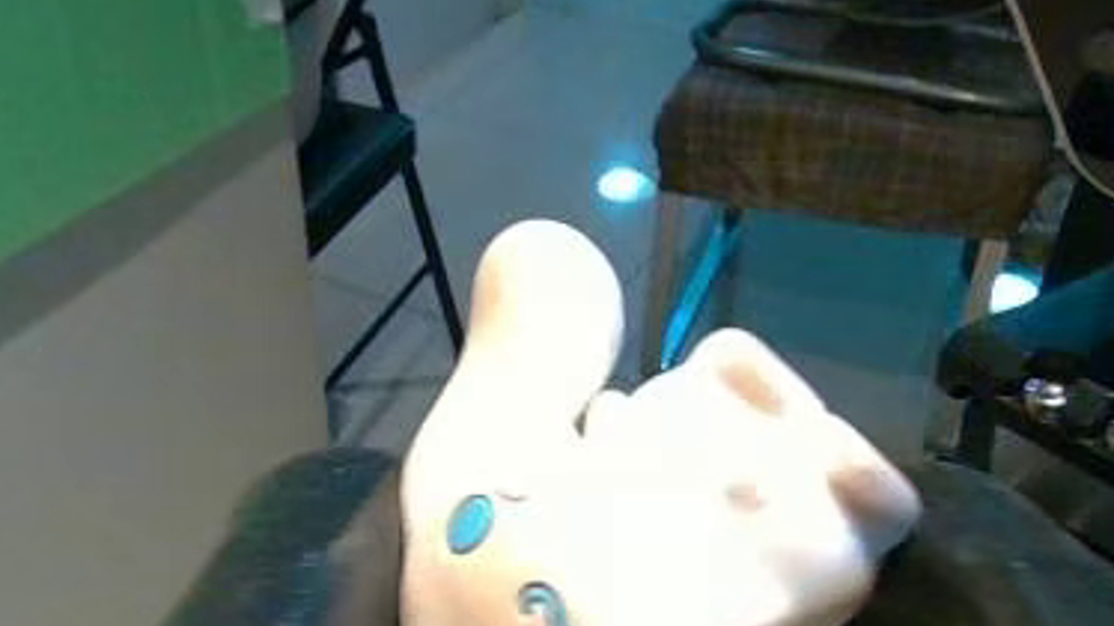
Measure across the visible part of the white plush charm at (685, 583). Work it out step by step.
True size ≈ 3.4 cm
Endpoints: (405, 581), (870, 585)
Size in the image = sqrt((870 - 405)^2 + (585 - 581)^2) = 465 px
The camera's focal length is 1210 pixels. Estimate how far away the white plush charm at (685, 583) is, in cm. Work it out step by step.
Distance from the camera = focal length * true size / size in the image = 1210 * 3.4 / 465 = 8.8 cm
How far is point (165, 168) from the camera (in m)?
0.78
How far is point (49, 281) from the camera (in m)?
0.72
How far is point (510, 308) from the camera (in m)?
0.10
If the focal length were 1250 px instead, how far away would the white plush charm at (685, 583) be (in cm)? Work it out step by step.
Distance from the camera = focal length * true size / size in the image = 1250 * 3.4 / 465 = 9.1 cm
